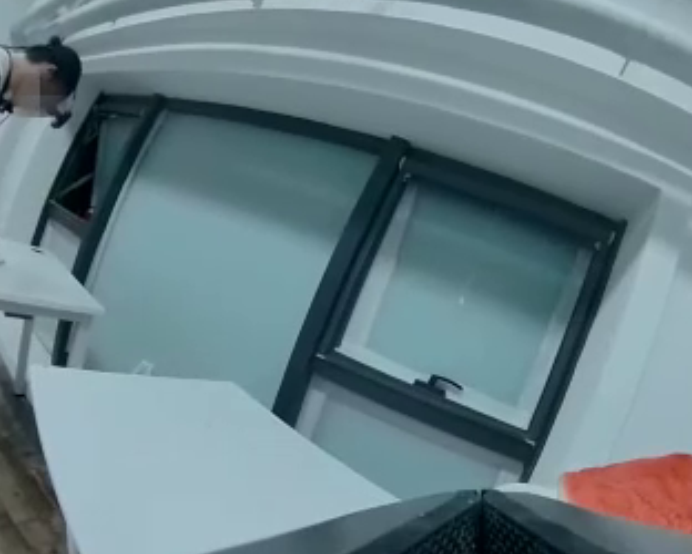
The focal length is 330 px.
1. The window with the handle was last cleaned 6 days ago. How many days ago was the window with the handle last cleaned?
It was last cleaned 6 days ago.
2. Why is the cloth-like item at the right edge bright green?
It isn't green; the cloth-like item at the right edge is orange-red.
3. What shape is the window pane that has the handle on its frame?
It is roughly rectangular, with four sides.
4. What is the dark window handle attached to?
The handle is on the bottom part of the window frame on the right.
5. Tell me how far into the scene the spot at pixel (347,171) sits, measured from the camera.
about 144 centimeters
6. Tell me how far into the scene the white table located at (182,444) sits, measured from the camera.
about 65 centimeters
